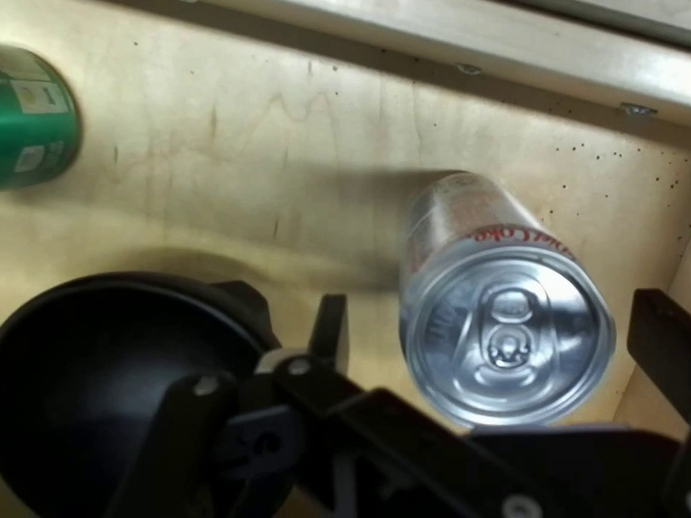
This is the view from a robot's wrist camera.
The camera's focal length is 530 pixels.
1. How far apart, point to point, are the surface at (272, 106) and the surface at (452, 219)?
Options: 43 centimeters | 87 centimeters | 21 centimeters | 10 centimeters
10 centimeters
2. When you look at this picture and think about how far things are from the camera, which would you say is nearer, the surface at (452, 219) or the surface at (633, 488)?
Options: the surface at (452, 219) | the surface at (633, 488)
the surface at (633, 488)
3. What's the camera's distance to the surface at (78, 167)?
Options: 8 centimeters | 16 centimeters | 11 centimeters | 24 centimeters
24 centimeters
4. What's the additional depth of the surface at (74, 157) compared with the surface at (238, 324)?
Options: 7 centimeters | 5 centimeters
5 centimeters
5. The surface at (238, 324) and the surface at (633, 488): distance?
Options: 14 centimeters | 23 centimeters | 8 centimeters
14 centimeters
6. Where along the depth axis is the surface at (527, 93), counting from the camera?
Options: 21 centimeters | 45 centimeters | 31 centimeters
21 centimeters
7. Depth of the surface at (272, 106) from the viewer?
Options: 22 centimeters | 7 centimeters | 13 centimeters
22 centimeters
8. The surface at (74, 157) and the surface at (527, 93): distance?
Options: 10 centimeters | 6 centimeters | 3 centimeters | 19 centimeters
19 centimeters
